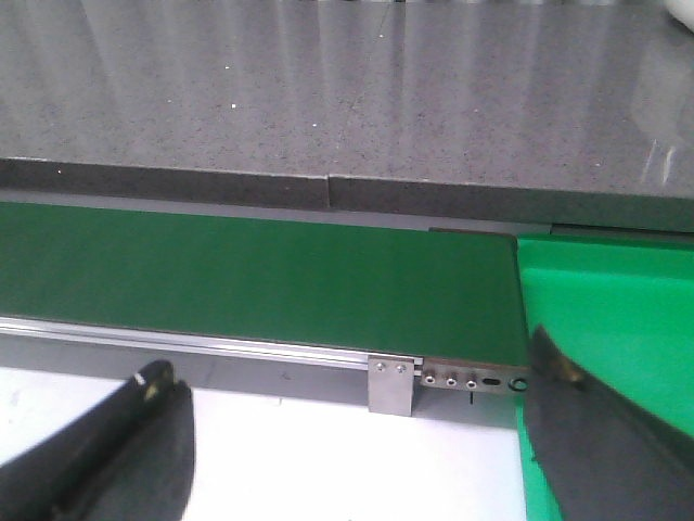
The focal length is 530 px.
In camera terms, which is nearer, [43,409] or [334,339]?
[334,339]

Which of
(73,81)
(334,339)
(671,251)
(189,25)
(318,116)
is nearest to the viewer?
(334,339)

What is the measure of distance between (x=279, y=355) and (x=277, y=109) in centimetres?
35.6

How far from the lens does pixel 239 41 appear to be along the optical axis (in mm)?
852

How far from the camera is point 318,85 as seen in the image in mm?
707

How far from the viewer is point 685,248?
1.721 ft

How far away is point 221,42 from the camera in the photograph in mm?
849

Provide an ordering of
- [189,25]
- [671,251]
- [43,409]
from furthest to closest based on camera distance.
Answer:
[189,25]
[671,251]
[43,409]

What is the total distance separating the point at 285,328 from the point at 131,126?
0.358 m

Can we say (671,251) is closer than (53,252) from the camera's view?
No

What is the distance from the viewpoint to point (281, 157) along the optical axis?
559 mm

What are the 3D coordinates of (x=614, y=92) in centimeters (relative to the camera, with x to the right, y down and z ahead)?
(33.4, -19.1, 66.4)

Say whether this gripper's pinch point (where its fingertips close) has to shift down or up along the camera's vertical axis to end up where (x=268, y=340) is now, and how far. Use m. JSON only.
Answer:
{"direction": "down", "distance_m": 0.037}

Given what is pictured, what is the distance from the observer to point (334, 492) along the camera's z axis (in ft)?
1.249

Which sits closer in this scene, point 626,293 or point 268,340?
point 268,340

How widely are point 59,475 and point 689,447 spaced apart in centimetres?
8.7

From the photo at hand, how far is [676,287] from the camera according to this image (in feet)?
1.732

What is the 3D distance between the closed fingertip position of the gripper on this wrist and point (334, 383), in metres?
0.345

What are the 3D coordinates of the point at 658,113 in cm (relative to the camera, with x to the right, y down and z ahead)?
(36.1, -15.4, 61.8)

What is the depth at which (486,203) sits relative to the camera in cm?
52.1

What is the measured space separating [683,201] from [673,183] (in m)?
0.024

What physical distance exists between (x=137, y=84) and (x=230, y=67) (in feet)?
0.420

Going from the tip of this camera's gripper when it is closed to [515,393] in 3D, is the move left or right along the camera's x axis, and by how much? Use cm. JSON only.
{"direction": "right", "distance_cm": 11.9}

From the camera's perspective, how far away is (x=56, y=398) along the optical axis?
450 millimetres

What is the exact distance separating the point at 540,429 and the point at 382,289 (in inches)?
12.99

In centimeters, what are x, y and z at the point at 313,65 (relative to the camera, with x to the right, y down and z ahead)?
(-4.2, -25.9, 76.3)

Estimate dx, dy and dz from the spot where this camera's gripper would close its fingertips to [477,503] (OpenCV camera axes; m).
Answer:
(0.090, 0.144, 0.256)
